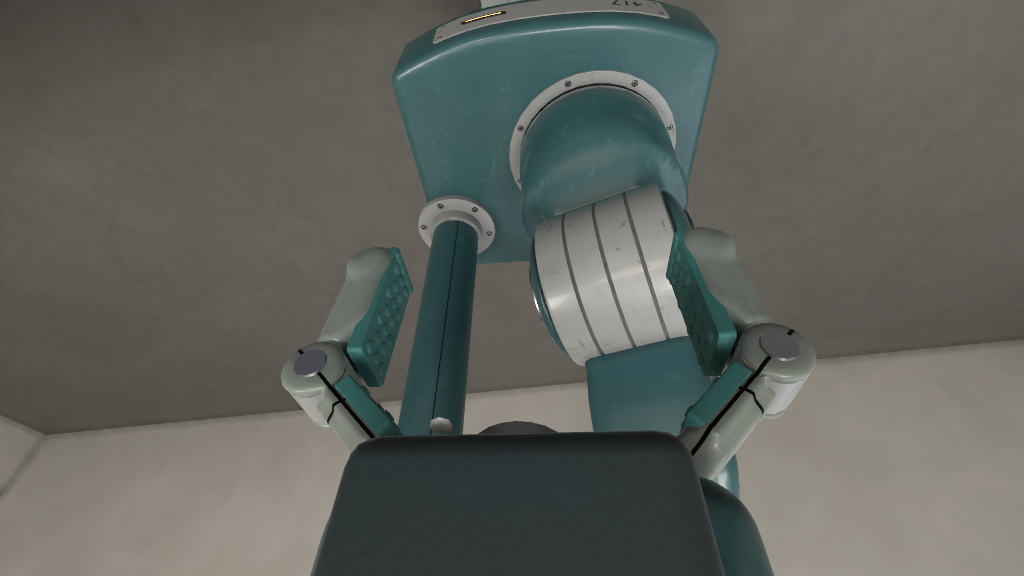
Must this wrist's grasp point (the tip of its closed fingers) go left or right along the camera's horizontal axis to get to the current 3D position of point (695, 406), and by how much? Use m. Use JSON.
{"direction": "right", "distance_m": 0.026}

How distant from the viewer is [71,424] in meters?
2.802

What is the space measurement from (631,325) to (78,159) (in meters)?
1.876

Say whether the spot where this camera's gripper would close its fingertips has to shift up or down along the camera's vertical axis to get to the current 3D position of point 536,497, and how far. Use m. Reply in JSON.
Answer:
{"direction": "down", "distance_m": 0.025}

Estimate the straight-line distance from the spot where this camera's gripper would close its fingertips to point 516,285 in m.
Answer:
1.715

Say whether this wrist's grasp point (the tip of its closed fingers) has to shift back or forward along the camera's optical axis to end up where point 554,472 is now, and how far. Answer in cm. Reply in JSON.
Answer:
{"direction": "back", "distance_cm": 8.3}

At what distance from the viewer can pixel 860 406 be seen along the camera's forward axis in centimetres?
204.9

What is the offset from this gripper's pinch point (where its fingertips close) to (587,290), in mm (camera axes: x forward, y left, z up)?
(167, -42, -10)

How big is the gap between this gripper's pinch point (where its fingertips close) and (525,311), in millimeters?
1845

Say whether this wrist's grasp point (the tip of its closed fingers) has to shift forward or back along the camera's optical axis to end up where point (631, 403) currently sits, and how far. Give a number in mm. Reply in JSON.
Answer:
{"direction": "forward", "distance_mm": 169}

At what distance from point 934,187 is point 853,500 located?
1.248m

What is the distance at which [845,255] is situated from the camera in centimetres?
170.6

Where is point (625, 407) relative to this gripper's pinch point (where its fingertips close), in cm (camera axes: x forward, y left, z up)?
(16.9, -6.8, -8.6)

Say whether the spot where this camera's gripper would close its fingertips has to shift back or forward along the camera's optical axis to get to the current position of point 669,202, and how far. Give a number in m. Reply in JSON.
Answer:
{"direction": "forward", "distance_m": 0.171}

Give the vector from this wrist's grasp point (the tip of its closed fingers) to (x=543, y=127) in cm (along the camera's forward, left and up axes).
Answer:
(27.0, -2.2, 13.3)

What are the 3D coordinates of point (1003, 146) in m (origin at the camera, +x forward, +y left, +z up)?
(1.364, -1.508, 0.434)

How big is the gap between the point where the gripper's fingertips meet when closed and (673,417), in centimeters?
20.1

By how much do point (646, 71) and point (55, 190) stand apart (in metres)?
1.987

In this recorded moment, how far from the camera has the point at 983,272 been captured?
1.773 m

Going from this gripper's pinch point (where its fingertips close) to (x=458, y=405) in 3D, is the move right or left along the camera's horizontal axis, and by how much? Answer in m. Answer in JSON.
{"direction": "left", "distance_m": 0.049}
